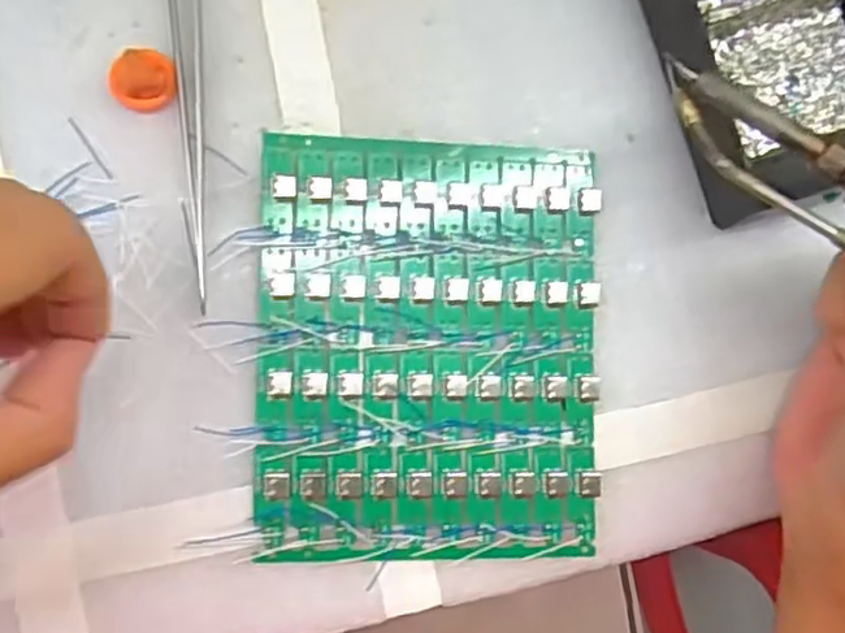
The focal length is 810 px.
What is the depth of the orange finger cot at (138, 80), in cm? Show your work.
Edges: (107, 80), (177, 80)
Real size ~ 2.3 cm
Size in the image = 177 - 107 = 70 px
Distance from the camera = focal length * real size / size in the image = 810 * 2.3 / 70 = 26.6 cm
